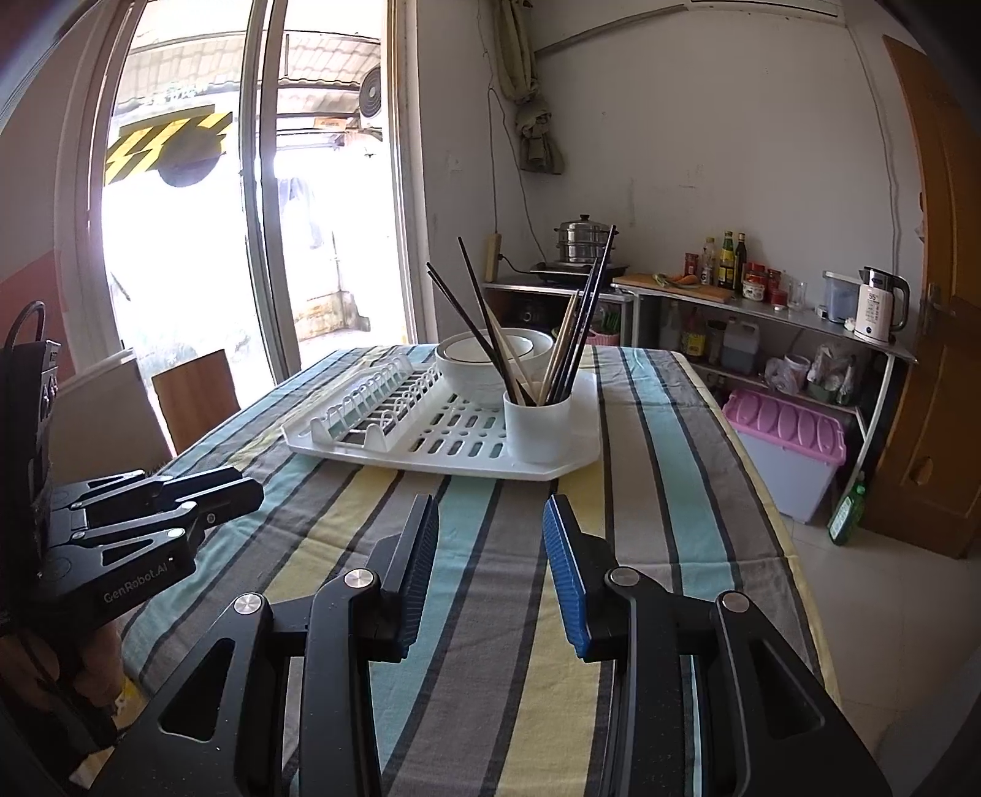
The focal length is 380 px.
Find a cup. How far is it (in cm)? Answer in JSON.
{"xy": [539, 433], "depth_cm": 34.9}
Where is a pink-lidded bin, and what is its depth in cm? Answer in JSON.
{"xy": [795, 446], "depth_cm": 95.6}
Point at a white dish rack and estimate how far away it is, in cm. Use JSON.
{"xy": [393, 413], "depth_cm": 45.5}
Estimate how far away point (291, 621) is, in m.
0.066
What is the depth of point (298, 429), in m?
0.454
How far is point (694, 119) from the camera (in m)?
1.110
